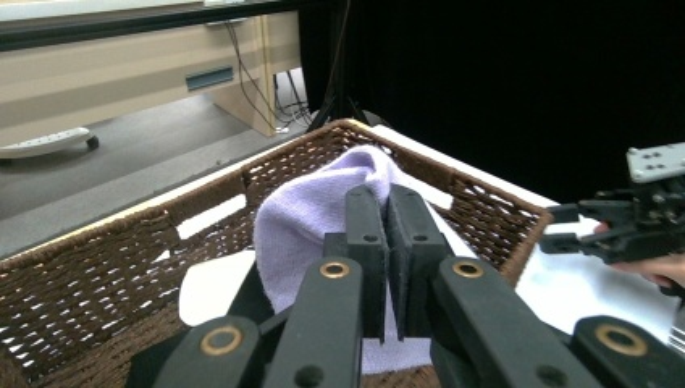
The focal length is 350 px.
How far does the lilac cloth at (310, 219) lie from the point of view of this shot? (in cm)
The depth is 12.7 cm.
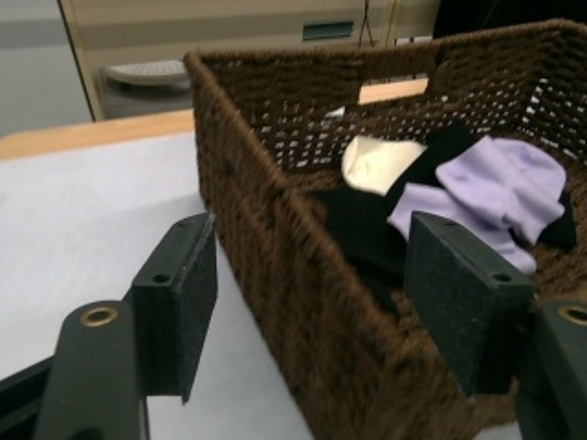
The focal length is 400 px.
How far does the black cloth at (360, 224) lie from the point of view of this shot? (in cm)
The depth is 30.9 cm.
